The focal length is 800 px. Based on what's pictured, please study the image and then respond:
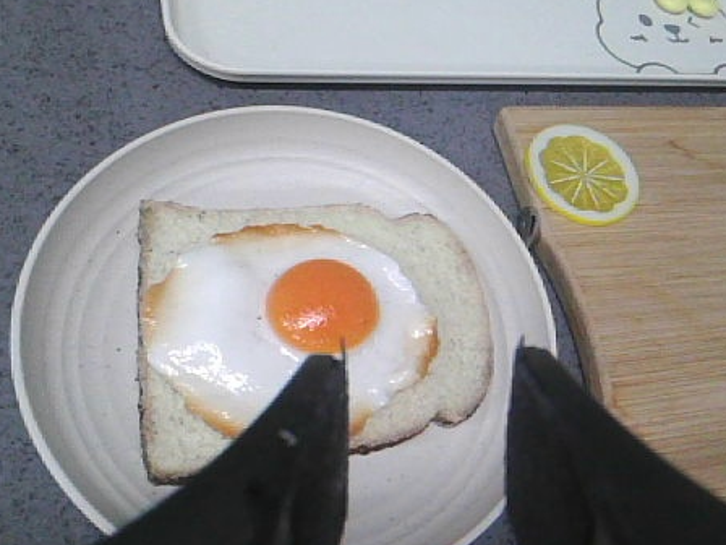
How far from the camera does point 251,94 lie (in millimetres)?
383

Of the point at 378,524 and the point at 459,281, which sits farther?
the point at 459,281

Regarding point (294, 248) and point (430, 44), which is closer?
point (294, 248)

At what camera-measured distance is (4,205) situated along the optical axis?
1.074ft

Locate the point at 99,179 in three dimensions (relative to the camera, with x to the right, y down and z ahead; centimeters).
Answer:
(-9.9, -3.6, 31.1)

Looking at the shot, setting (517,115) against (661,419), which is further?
(517,115)

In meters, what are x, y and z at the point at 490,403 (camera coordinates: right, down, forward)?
(0.051, 0.052, 0.318)

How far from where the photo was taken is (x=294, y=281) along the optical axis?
30.4 centimetres

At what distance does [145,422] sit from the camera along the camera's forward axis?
278 millimetres

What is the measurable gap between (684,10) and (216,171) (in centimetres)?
32.9

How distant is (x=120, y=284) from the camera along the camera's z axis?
0.315 metres

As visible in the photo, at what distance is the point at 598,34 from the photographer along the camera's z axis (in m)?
0.462

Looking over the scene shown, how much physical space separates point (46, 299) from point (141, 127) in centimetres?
10.1

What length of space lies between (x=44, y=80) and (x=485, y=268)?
0.210 metres

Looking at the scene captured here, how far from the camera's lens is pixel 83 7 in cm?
38.7

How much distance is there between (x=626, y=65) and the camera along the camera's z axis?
1.488 ft

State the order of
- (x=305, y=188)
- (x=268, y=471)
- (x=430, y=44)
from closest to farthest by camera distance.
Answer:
(x=268, y=471), (x=305, y=188), (x=430, y=44)

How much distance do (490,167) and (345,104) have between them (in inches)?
3.09

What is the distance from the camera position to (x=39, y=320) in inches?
11.26

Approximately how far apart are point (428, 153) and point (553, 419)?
0.268 meters

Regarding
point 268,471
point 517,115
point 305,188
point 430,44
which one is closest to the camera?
point 268,471

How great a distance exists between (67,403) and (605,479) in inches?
9.38

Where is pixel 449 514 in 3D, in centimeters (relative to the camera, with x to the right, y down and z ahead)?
(3.1, 8.5, 28.7)
